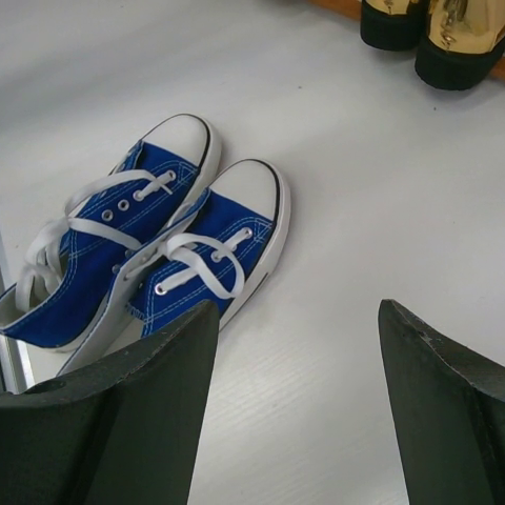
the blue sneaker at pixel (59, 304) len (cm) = 24.0
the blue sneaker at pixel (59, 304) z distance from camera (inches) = 12.2
